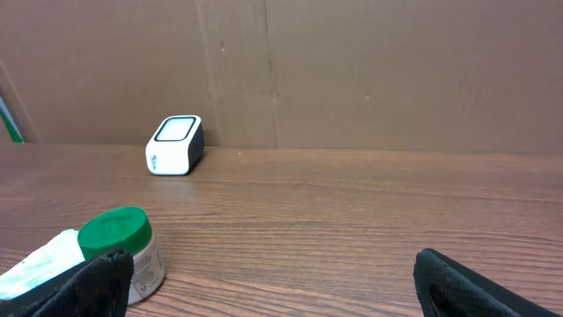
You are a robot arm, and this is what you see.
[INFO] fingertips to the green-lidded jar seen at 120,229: 25.2cm.
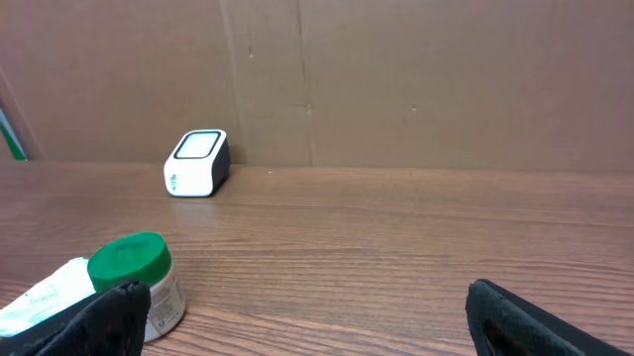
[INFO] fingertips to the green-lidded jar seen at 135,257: 25.2cm.
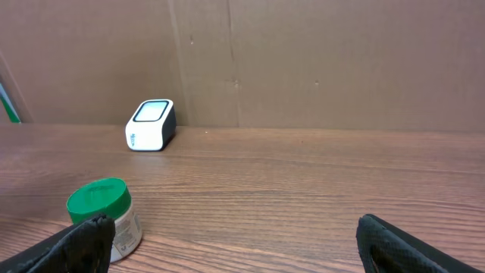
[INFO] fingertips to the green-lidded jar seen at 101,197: 25.3cm.
